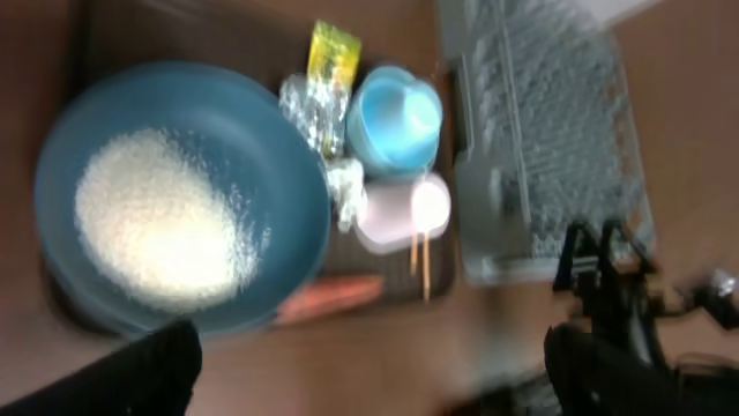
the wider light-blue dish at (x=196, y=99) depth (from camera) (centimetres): 33
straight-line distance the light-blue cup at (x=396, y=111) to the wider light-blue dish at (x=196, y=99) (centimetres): 18
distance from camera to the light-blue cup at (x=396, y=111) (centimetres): 38
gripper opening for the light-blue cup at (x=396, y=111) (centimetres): 10
